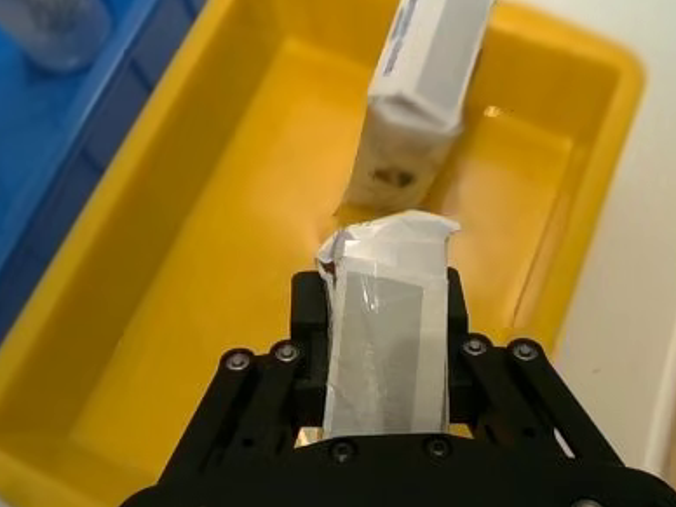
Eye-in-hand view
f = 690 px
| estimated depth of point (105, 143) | 30 cm |
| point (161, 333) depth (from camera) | 32 cm |
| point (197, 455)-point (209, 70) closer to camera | Point (197, 455) |
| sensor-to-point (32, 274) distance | 29 cm |
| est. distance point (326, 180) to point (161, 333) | 11 cm |
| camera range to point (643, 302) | 31 cm |
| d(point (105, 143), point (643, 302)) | 25 cm |
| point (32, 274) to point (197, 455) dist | 18 cm |
